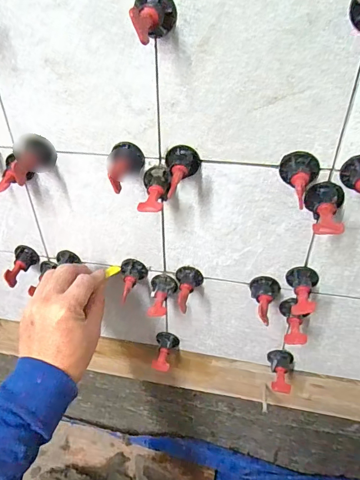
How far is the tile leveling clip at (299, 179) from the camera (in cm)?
32.0
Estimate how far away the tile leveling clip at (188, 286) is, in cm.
43.5
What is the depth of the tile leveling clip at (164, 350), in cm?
52.1
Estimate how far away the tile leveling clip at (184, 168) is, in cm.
34.0
